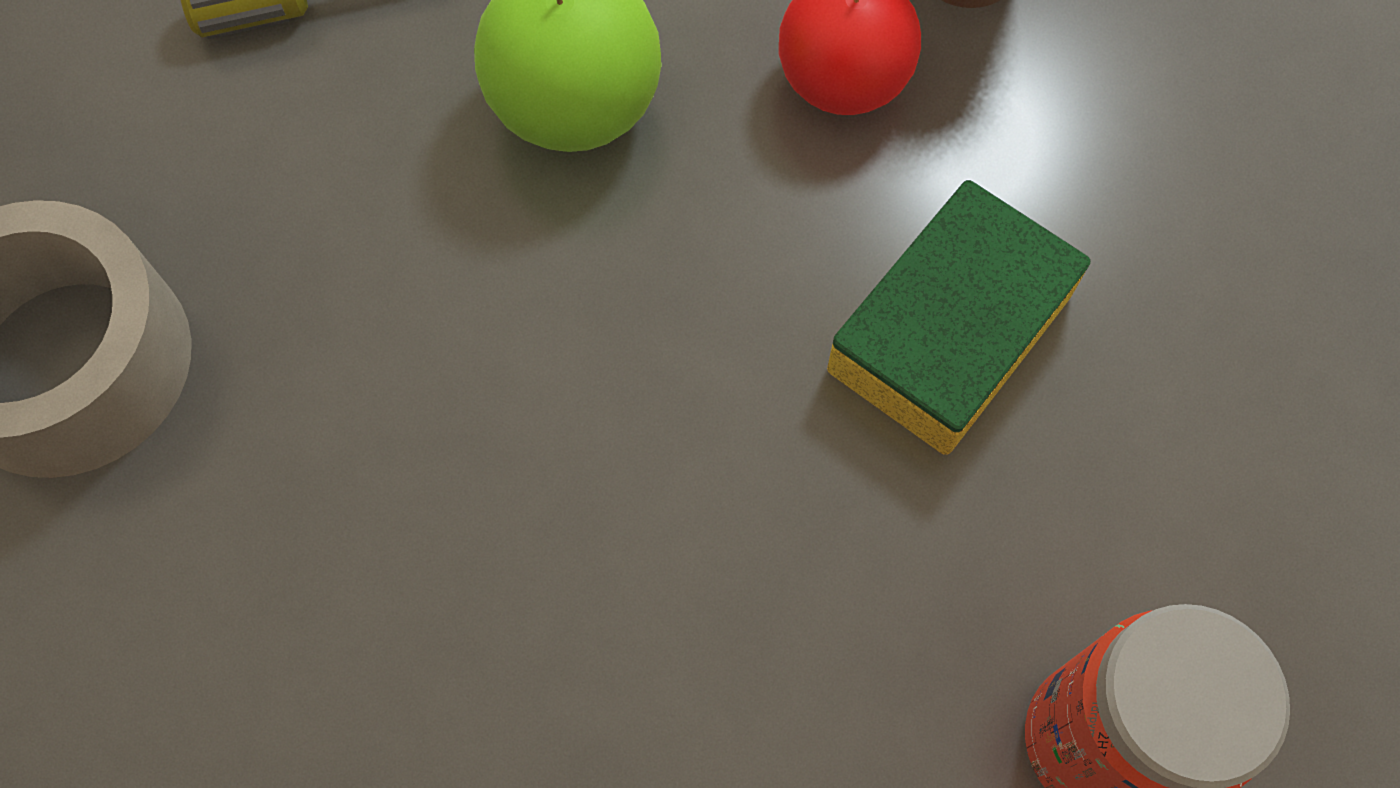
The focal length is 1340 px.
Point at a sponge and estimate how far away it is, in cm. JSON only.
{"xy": [956, 315], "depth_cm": 55.1}
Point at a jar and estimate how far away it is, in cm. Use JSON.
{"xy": [1161, 706], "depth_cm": 41.5}
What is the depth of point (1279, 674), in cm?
41.8
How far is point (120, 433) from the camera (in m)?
0.55
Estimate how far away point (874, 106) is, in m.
0.60
